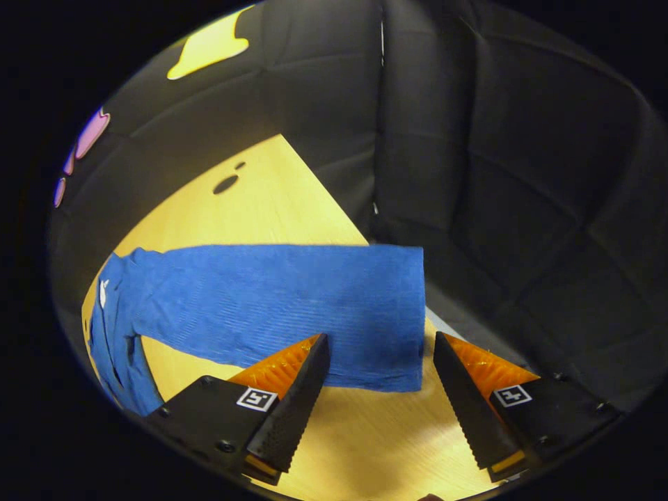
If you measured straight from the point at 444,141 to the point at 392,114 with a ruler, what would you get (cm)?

Approx. 15.3 cm.

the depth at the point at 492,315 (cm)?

Approx. 63.7 cm.

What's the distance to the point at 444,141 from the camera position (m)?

Approx. 0.419 m.

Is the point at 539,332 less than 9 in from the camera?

No.

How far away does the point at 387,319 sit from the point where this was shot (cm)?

Approx. 14.3 cm.

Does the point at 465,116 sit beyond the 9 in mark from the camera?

Yes.

